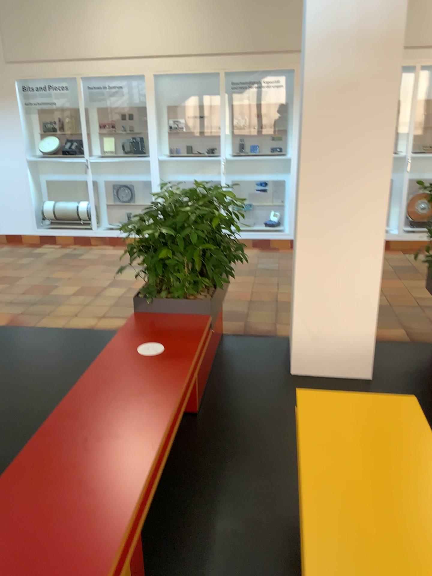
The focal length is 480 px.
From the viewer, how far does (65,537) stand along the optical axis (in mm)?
1374

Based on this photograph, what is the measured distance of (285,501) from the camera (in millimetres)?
2086

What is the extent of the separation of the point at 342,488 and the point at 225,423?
45.1 inches

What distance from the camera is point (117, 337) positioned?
263 centimetres

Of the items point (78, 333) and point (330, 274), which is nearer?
point (330, 274)

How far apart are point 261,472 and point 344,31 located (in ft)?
7.32

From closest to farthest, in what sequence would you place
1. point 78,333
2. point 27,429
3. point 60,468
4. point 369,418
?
point 60,468 < point 369,418 < point 27,429 < point 78,333

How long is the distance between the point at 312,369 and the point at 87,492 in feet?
6.04

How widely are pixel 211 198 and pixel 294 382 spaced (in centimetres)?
131

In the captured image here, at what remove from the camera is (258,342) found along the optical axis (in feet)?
11.8

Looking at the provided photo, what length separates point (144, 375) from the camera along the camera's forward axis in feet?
7.40

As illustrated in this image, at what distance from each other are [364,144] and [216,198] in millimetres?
995

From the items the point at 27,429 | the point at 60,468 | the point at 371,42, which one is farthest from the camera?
the point at 27,429

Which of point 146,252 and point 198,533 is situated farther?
point 146,252

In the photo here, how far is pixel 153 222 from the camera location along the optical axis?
9.73ft

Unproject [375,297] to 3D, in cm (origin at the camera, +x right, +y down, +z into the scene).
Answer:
(97, 9, 289)

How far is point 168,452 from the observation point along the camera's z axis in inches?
93.1

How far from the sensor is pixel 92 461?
168 centimetres

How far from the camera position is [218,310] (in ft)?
10.6

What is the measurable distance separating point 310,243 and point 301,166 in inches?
17.7

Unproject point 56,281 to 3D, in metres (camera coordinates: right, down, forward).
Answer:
(-1.63, 0.00, 4.91)

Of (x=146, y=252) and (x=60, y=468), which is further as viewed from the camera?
(x=146, y=252)

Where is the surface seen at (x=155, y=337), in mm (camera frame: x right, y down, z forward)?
(-331, 309, 2650)
